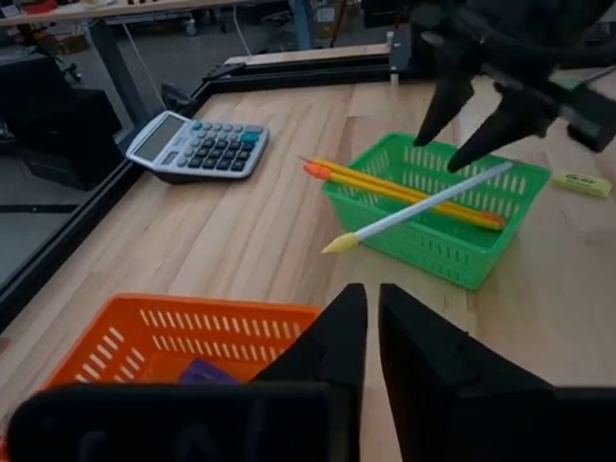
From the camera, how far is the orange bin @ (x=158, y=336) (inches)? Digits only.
11.9
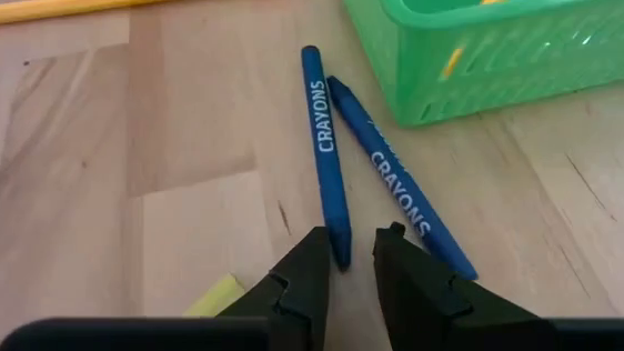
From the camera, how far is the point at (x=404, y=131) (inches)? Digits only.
5.1
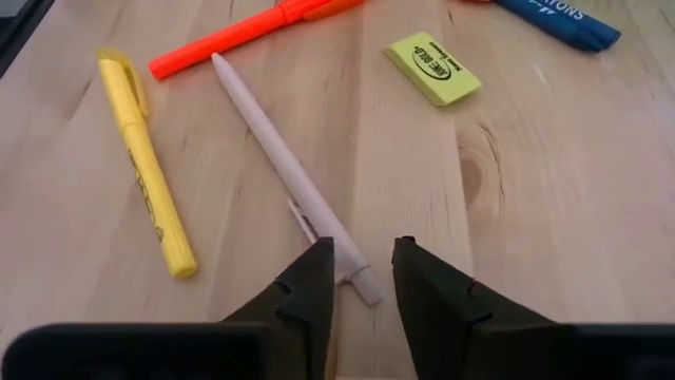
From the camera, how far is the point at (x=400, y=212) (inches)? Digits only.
5.1
